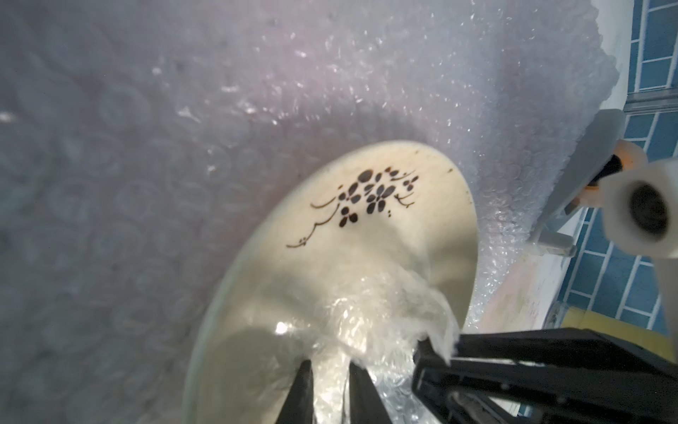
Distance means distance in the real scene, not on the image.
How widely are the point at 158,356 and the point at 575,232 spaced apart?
26.26 inches

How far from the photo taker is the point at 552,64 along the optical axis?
18.5 cm

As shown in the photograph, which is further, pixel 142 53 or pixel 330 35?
pixel 330 35

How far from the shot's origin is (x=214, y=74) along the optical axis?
61 mm

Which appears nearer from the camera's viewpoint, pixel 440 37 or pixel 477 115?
pixel 440 37

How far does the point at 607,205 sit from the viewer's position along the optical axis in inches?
7.36

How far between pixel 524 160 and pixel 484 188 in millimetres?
66

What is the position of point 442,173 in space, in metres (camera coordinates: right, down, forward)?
(0.045, -0.018, 0.099)

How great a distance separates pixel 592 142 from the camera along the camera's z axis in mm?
182

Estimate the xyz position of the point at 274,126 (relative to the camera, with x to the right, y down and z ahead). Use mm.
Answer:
(-18, -27, 72)

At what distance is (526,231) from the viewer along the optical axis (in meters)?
0.200

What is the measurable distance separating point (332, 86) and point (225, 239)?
58mm

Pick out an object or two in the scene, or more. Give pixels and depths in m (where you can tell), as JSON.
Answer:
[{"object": "bubble wrap", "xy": [183, 128], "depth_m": 0.060}, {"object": "cream dinner plate", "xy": [367, 227]}, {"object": "white tape roll", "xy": [646, 217]}]

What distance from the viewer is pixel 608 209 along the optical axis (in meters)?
0.187

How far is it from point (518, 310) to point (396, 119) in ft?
1.119

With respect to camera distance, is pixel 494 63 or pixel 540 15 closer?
pixel 494 63

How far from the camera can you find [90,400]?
0.060 metres

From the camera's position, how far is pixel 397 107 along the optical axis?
10.2 centimetres
